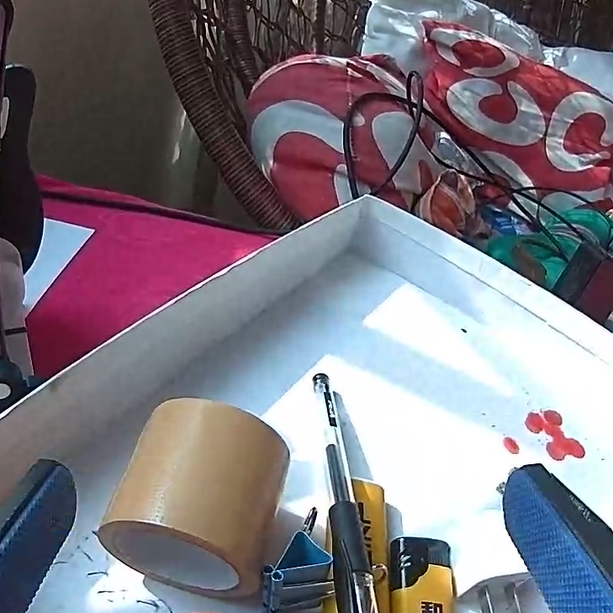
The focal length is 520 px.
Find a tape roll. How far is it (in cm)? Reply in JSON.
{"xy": [190, 515], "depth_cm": 13.1}
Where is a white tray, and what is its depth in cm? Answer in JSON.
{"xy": [437, 348], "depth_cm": 28.4}
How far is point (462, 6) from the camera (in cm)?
67.5
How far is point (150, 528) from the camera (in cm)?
12.9
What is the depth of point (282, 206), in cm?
35.3
